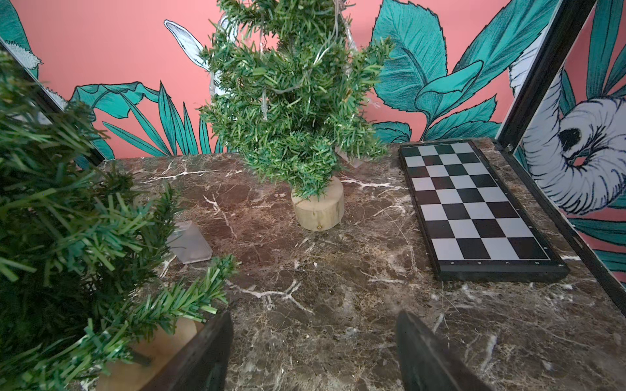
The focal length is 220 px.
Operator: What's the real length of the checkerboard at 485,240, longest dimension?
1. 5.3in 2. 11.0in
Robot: 2. 11.0in
